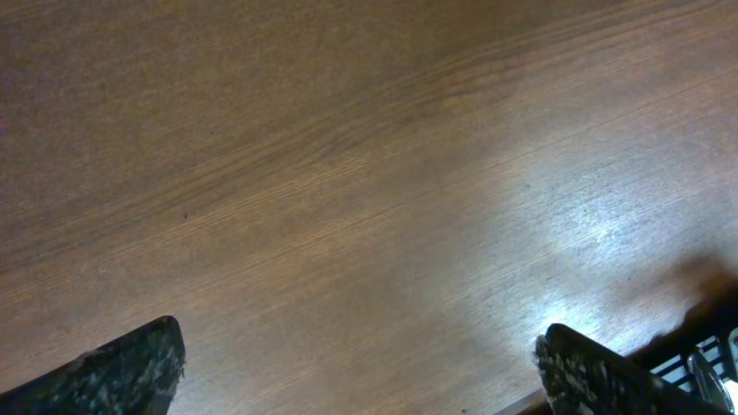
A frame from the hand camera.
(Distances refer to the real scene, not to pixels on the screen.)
<question>Length of the straight line joining the point at (234, 39) and the point at (144, 330)? No need to be exact. Reply in plain English.</question>
<answer>approx 28 cm</answer>
<question>Tell me the distance between the camera and the point at (144, 330). No need to be exact. Reply in plain English.</question>
<answer>About 8 cm from the camera.</answer>
<question>How far does the point at (130, 385) lie from the point of view of this shot? No need to be exact. Reply in plain English.</question>
<answer>7 cm or so.</answer>
<question>Is the point at (177, 180) further back in the scene than the point at (569, 268)? Write 1 for yes and 0 for no.</question>
<answer>0</answer>
<question>Are the camera and the point at (89, 161) separated by more than 20 cm? Write 1 for yes and 0 for no.</question>
<answer>1</answer>
<question>Estimate the camera's range to the point at (234, 39). No need to be exact. Reply in plain English.</question>
<answer>That's 30 cm.</answer>
<question>How far from the camera would you say the point at (238, 25) is? No need to be exact. Reply in plain English.</question>
<answer>It's about 30 cm away.</answer>
<question>What is the true 3D distance from the point at (130, 385) to the point at (238, 25)? No need to be exact. Reply in plain English.</question>
<answer>Straight line: 29 cm.</answer>
